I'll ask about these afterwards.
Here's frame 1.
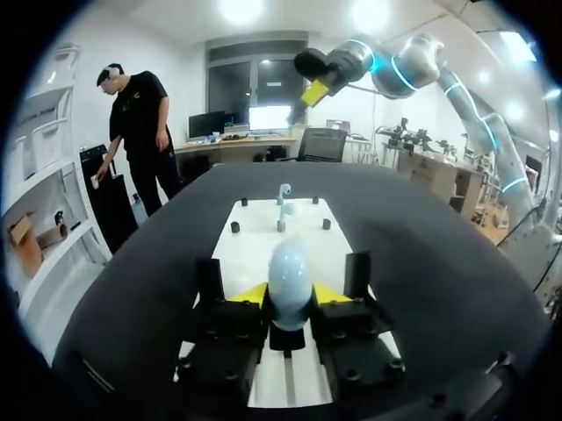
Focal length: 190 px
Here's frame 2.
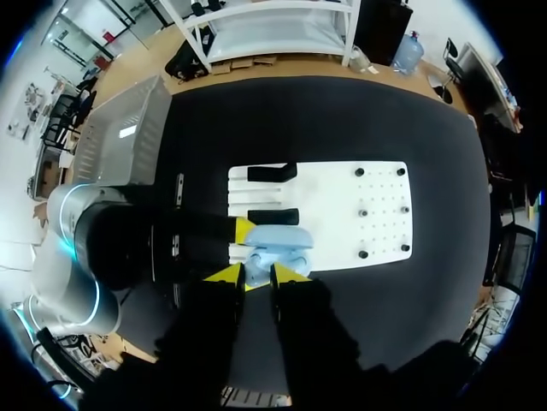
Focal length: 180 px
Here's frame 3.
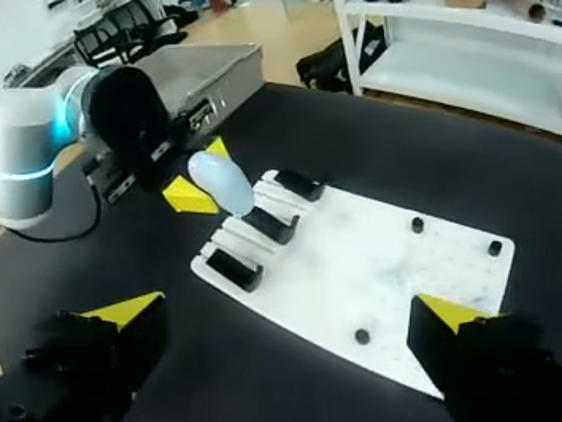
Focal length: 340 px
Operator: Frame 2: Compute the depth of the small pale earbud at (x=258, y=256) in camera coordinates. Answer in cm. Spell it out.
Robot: Thirteen centimetres
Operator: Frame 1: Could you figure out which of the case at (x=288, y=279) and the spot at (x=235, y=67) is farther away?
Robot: The spot at (x=235, y=67)
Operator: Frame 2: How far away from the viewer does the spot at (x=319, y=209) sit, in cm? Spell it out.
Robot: Twenty-five centimetres
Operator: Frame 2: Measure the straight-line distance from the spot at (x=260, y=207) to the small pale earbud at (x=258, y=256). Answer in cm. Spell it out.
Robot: Fourteen centimetres
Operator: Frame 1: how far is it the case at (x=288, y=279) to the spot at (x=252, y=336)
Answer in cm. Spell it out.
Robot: Three centimetres
